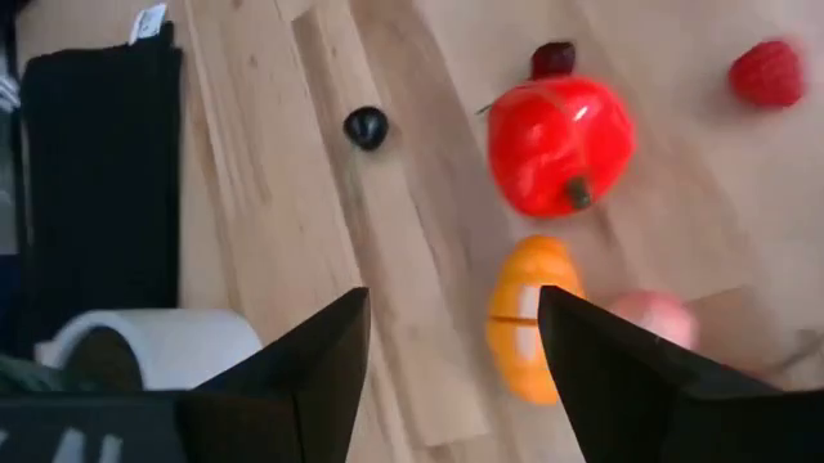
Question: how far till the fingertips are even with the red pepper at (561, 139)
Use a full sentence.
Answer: The gripper's remaining advance to be level with the red pepper at (561, 139) is 6 cm.

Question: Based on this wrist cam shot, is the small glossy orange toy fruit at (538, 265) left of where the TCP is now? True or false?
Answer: false

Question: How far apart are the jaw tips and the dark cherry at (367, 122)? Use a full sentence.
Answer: The straight-line distance between the gripper tips and the dark cherry at (367, 122) is 15 cm.

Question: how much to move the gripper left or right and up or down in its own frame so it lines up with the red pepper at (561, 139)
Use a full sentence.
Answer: The sideways and vertical offset from the gripper's axis to the red pepper at (561, 139) is 4 cm to the right and 3 cm up.

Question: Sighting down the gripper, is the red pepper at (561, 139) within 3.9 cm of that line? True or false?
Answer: false

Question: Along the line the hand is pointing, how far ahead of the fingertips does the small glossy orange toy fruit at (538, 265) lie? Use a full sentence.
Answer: The forward offset of the small glossy orange toy fruit at (538, 265) from the gripper's fingertips along the tool axis is 6 cm.

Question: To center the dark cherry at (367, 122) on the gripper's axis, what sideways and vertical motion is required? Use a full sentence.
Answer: To center the dark cherry at (367, 122) on the tool axis, the gripper moves 4 cm to the left and 3 cm up.

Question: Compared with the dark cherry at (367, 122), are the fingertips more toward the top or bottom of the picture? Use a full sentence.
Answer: The fingertips are closer to the bottom edge than the dark cherry at (367, 122).

